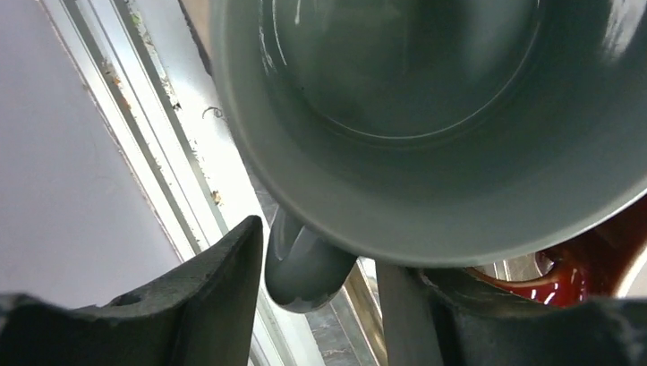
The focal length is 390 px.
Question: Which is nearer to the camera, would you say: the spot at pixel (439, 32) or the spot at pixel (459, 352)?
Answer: The spot at pixel (459, 352).

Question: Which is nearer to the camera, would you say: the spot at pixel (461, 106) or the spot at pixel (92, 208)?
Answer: The spot at pixel (461, 106).

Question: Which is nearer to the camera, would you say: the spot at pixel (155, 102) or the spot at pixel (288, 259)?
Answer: The spot at pixel (288, 259).

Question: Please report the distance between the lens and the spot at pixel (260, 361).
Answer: 282 mm.

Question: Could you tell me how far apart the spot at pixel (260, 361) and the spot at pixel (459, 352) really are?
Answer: 255 mm.

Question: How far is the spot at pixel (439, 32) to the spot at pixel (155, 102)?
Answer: 135 mm.

